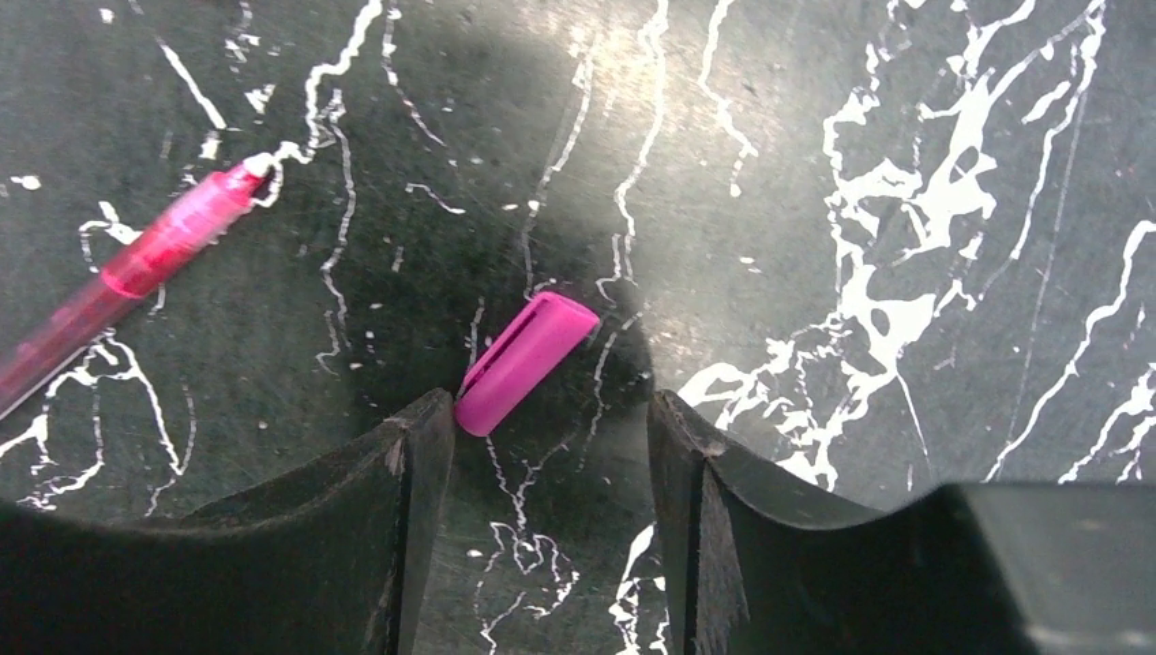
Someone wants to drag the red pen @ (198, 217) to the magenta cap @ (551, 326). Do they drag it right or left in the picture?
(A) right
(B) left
A

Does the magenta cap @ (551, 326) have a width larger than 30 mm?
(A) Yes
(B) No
B

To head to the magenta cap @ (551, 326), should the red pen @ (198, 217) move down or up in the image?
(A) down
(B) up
A

